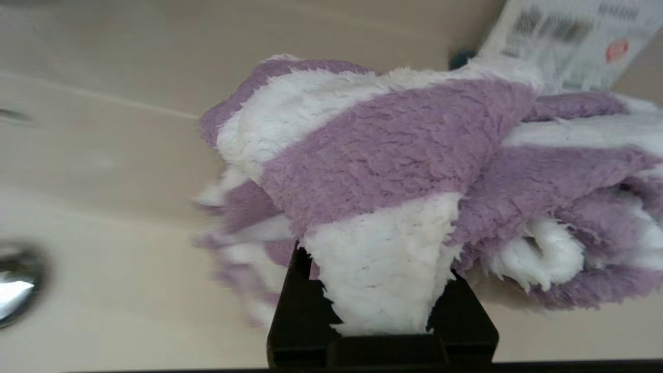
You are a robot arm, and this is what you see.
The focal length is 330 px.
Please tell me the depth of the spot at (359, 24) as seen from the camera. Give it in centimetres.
19.3 cm
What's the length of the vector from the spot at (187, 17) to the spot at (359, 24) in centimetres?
10.9 cm
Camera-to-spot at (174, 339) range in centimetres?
22.3 cm
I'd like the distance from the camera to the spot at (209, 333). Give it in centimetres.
22.1 cm
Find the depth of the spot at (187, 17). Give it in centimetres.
20.9 cm
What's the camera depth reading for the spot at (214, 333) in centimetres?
22.0 cm
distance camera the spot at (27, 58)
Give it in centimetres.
18.7 cm
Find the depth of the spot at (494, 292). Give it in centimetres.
20.6 cm
